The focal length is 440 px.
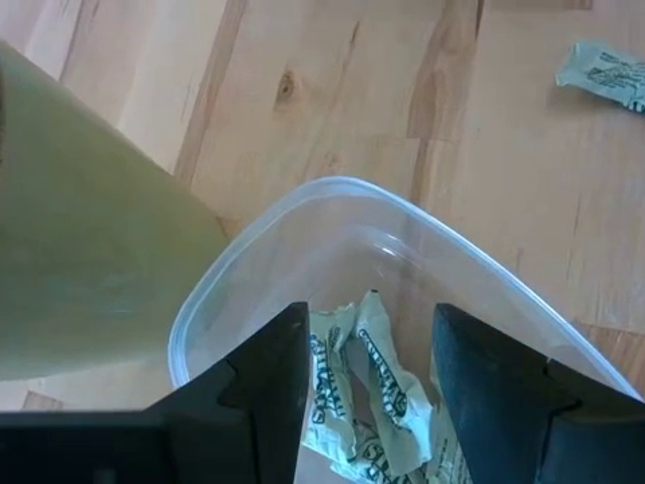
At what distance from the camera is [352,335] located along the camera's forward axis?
157 millimetres

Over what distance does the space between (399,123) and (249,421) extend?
0.155m

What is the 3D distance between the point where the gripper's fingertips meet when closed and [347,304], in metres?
0.061

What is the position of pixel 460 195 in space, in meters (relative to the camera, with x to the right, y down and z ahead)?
(0.054, -0.018, 0.170)

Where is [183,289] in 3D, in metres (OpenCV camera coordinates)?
(-0.049, 0.017, 0.154)

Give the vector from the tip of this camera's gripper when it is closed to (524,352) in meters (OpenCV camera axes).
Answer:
(0.023, -0.001, -0.033)

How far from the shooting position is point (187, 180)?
210 millimetres

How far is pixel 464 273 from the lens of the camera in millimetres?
162

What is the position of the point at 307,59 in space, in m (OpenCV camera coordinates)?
(-0.007, -0.086, 0.208)

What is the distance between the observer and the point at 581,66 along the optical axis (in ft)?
0.536

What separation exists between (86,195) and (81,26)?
0.213 meters

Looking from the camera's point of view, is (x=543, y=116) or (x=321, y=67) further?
(x=321, y=67)

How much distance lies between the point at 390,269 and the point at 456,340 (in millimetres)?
83

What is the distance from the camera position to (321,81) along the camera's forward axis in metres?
0.202

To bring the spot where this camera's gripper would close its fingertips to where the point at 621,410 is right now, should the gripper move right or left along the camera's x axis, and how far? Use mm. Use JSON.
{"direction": "right", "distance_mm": 27}

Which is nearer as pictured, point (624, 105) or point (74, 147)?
point (74, 147)

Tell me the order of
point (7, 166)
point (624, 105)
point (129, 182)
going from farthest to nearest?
point (624, 105) > point (129, 182) > point (7, 166)

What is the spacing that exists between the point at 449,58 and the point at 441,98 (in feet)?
0.064

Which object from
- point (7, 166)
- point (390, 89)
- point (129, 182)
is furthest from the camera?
point (390, 89)

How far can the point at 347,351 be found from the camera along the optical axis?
15.8 centimetres

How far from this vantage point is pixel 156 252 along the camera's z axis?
134mm

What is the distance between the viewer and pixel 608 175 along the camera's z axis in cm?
15.6

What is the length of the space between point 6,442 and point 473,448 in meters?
0.075

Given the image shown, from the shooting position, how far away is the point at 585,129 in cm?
16.3

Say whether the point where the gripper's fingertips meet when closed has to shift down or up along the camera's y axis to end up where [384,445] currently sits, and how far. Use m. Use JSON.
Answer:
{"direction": "down", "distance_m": 0.046}

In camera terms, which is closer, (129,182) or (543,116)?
(129,182)

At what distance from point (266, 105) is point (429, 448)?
0.160 m
